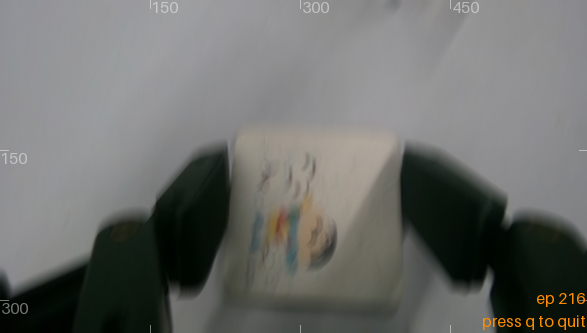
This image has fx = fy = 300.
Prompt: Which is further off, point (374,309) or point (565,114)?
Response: point (565,114)

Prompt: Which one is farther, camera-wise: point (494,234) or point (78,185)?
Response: point (78,185)

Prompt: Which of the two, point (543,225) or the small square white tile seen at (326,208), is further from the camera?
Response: small square white tile seen at (326,208)

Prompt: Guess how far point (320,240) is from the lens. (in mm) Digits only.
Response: 88

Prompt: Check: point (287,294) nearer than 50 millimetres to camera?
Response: no

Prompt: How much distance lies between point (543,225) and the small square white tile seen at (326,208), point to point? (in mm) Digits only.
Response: 51

